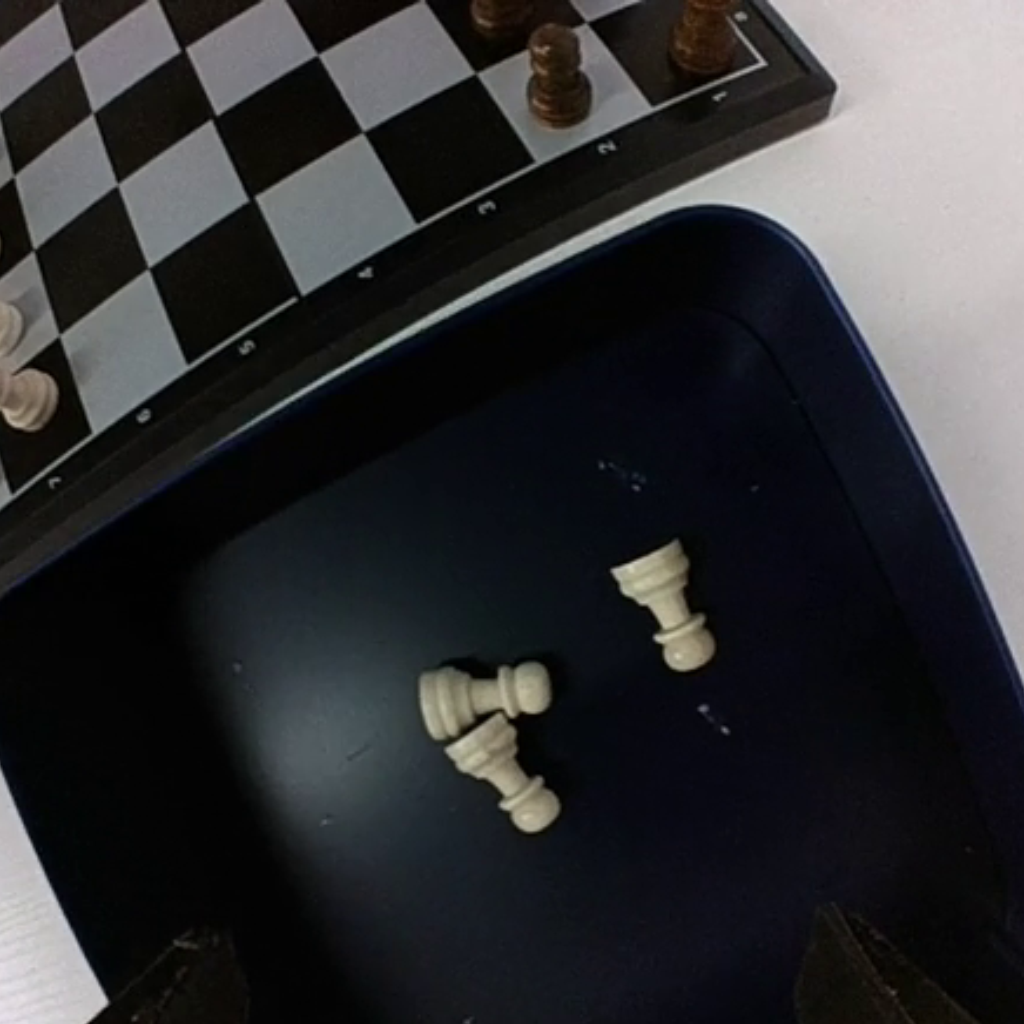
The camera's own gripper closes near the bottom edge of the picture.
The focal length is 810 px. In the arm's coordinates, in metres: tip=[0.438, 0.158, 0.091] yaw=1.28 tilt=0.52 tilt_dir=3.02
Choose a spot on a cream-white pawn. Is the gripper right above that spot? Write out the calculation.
Cream-white pawn: pixel (482, 752)
Spot straight below the gripper: (555, 820)
Offset right in the picture ≈ -0.015 m
Offset up in the picture ≈ 0.016 m
Picture right, in the arm's axes = (cos(yaw), sin(yaw)) = (cos(1.28), sin(1.28)) = (0.287, 0.958)
Picture up, in the arm's axes = (-sin(yaw), cos(yaw)) = (-0.958, 0.287)
Move = offset right × picture right + offset up × picture up = -0.015 × (0.287, 0.958) + 0.016 × (-0.958, 0.287) = (-0.020, -0.010) m
Target = tip + move = (0.438, 0.158) + (-0.020, -0.010) = (0.418, 0.148) m
Length of the move = √((-0.020)² + (-0.010)²) = 0.022 m
Lined up (within 0.02 m)? 0.022 ≥ 0.02, so no
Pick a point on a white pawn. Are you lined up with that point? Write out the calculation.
White pawn: pixel (654, 581)
Spot straight below the gripper: (555, 820)
Offset right in the picture ≈ 0.021 m
Offset up in the picture ≈ 0.052 m
Picture right, in the arm's axes = (cos(yaw), sin(yaw)) = (cos(1.28), sin(1.28)) = (0.287, 0.958)
Picture up, in the arm's axes = (-sin(yaw), cos(yaw)) = (-0.958, 0.287)
Move = offset right × picture right + offset up × picture up = 0.021 × (0.287, 0.958) + 0.052 × (-0.958, 0.287) = (-0.044, 0.035) m
Target = tip + move = (0.438, 0.158) + (-0.044, 0.035) = (0.394, 0.193) m
Length of the move = √((-0.044)² + 0.035²) = 0.056 m
Lined up (within 0.02 m)? 0.056 ≥ 0.02, so no
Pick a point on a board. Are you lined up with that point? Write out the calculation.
Board: pixel (238, 189)
Spot straight below the gripper: (555, 820)
Offset right in the picture ≈ -0.077 m
Offset up in the picture ≈ 0.152 m
Picture right, in the arm's axes = (cos(yaw), sin(yaw)) = (cos(1.28), sin(1.28)) = (0.287, 0.958)
Picture up, in the arm's axes = (-sin(yaw), cos(yaw)) = (-0.958, 0.287)
Move = offset right × picture right + offset up × picture up = -0.077 × (0.287, 0.958) + 0.152 × (-0.958, 0.287) = (-0.168, -0.030) m
Target = tip + move = (0.438, 0.158) + (-0.168, -0.030) = (0.270, 0.128) m
Length of the move = √((-0.168)² + (-0.030)²) = 0.171 m
Lined up (within 0.02 m)? 0.171 ≥ 0.02, so no
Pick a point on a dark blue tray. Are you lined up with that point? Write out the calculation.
Dark blue tray: pixel (200, 682)
Spot straight below the gripper: (555, 820)
Offset right in the picture ≈ -0.090 m
Offset up in the picture ≈ 0.028 m
Picture right, in the arm's axes = (cos(yaw), sin(yaw)) = (cos(1.28), sin(1.28)) = (0.287, 0.958)
Picture up, in the arm's axes = (-sin(yaw), cos(yaw)) = (-0.958, 0.287)
Move = offset right × picture right + offset up × picture up = -0.090 × (0.287, 0.958) + 0.028 × (-0.958, 0.287) = (-0.053, -0.078) m
Target = tip + move = (0.438, 0.158) + (-0.053, -0.078) = (0.385, 0.080) m
Length of the move = √((-0.053)² + (-0.078)²) = 0.094 m
Lined up (within 0.02 m)? 0.094 ≥ 0.02, so no
